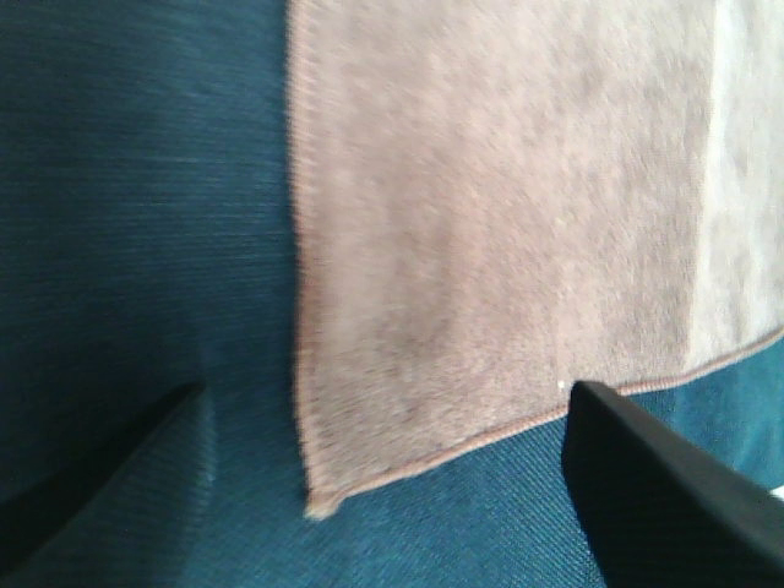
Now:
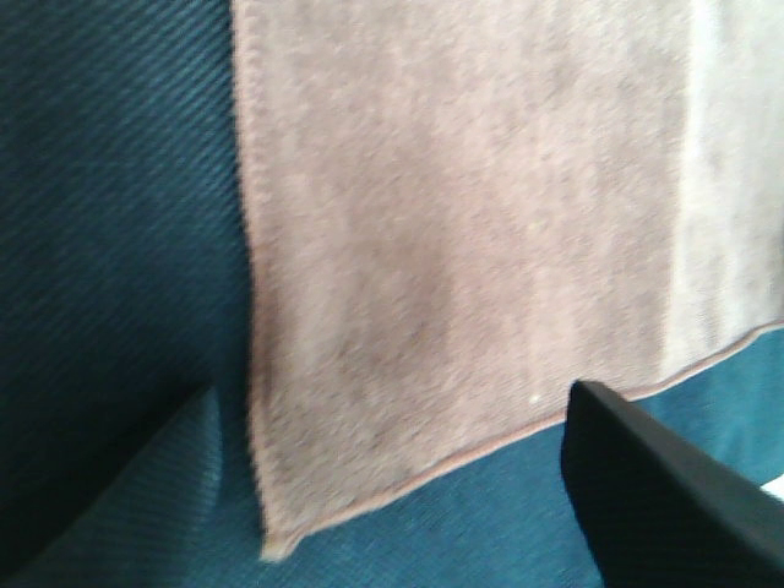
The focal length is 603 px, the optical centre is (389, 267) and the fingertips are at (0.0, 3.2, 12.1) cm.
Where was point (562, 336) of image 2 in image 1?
[588, 326]
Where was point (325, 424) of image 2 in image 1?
[363, 396]
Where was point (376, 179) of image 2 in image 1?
[414, 175]
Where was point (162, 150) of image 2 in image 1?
[222, 146]
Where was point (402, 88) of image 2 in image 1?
[440, 94]
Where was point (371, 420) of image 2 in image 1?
[406, 396]
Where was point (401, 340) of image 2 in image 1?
[434, 324]
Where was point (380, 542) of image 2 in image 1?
[413, 510]
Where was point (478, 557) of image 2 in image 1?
[506, 533]
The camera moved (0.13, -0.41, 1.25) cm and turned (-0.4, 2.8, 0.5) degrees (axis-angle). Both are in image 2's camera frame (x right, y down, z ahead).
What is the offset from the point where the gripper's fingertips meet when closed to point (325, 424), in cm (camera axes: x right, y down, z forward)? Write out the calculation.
Same point in image 1: (363, 396)
Lens distortion: small
With the camera's turn undone = (363, 396) rotated by (0.4, -2.8, -0.5) degrees = (335, 392)
Parallax in y = 392 - 424 = -32 px
Pixels from centre = 392 - 267 = 125 px
Depth = (focal length * move down - pixels from centre * move ahead) / parallax = (603 * (-0.41) - 125 * 1.25) / (-32) = (-247.23 - 156.25) / (-32) = -403.48 / (-32) = 12.6 cm
Right of the camera = (x - centre x) * depth / focal length = (325 - 389) * 12.6 / 603 = -1.3 cm
Down from the camera = (y - centre y) * depth / focal length = (424 - 267) * 12.6 / 603 = 3.3 cm
From the fingertips = (right, down, depth) - fingertips = (-1.3, 3.3, 12.6) - (0.0, 3.2, 12.1) = (-1.3, 0.1, 0.5) cm
Is that point where the fingertips would close? yes
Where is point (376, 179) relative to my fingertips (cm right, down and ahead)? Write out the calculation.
Same point in image 1: (414, 175)
Lens distortion: small
With the camera's turn undone = (414, 175) rotated by (0.4, -2.8, -0.5) degrees = (384, 171)
Parallax in x = 384 - 376 = 8 px, too small to triangulate
Depth by eye: about 13.8 cm
Right of the camera = (x - centre x) * depth / focal length = (376 - 389) * 13.8 / 603 = -0.3 cm
Down from the camera = (y - centre y) * depth / focal length = (179 - 267) * 13.8 / 603 = -2.0 cm
From the fingertips = (right, down, depth) - fingertips = (-0.3, -2.0, 13.8) - (0.0, 3.2, 12.1) = (-0.3, -5.2, 1.7) cm
Is that point where the fingertips would close? no
